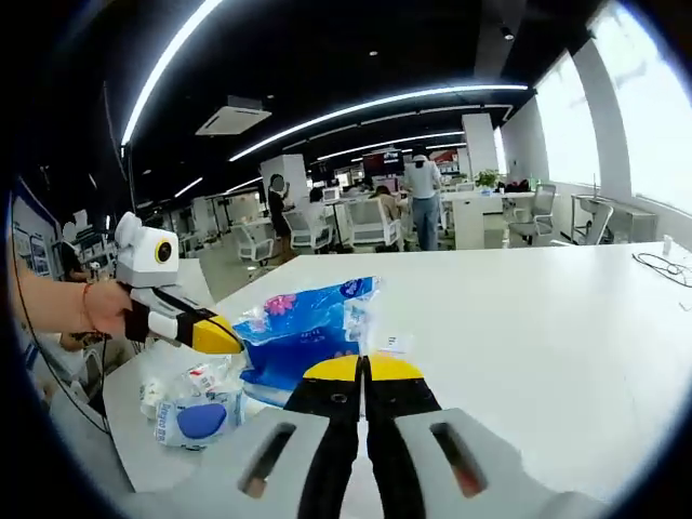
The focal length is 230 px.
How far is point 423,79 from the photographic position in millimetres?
2954

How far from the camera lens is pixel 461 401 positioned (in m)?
0.265

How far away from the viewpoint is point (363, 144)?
5542 mm

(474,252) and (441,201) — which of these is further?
(441,201)

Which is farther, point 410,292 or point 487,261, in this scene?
point 487,261

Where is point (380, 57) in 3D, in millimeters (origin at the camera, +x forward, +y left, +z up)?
(2276, -305, 2644)

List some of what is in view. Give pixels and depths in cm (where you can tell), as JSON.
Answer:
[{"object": "black cable", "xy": [662, 267]}, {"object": "packet", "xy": [308, 330], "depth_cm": 15.0}]

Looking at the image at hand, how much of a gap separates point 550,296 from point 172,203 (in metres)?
6.514

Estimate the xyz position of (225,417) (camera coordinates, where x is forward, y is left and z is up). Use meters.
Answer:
(0.242, 0.208, -0.262)

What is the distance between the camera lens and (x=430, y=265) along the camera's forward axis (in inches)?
31.77

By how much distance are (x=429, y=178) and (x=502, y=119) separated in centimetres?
467.0

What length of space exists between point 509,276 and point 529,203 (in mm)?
2744

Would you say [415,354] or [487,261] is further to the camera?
[487,261]

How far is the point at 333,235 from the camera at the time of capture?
3617mm

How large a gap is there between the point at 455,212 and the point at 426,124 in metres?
3.617

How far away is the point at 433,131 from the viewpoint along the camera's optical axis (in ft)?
16.769

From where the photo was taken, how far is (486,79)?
8.599 ft

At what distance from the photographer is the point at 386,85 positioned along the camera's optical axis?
3165 mm
